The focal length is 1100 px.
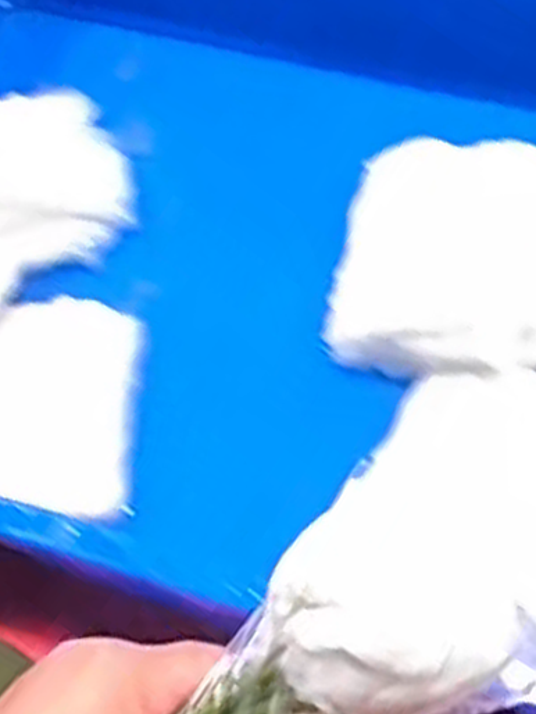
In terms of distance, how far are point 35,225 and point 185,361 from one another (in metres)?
0.12

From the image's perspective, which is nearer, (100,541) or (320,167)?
(100,541)

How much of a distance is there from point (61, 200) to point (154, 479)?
0.19 metres

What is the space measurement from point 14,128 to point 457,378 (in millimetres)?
317

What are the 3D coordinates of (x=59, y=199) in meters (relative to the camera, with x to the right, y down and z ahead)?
(-0.125, -0.095, 0.673)

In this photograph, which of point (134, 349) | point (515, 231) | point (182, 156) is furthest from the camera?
point (182, 156)

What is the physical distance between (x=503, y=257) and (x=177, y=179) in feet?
0.78

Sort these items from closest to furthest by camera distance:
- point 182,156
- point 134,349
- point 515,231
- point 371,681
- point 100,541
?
1. point 371,681
2. point 100,541
3. point 515,231
4. point 134,349
5. point 182,156

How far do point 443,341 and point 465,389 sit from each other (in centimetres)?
3.5

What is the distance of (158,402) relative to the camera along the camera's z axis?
62.7 cm

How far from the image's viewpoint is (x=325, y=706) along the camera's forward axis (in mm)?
302

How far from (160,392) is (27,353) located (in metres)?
0.08

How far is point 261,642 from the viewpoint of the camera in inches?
12.41

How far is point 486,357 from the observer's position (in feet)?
1.88

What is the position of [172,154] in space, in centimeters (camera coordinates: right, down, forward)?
(-6.3, -13.4, 72.9)

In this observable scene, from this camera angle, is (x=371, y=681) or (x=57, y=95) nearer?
(x=371, y=681)

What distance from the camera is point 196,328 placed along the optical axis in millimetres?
660

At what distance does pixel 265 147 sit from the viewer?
0.75 meters

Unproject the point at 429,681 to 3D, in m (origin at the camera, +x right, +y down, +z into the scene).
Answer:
(0.042, 0.084, 0.290)

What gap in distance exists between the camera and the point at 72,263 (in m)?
0.67

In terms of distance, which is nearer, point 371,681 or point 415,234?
point 371,681

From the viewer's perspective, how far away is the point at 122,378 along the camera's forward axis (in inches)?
24.97

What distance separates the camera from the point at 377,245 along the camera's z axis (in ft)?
2.01
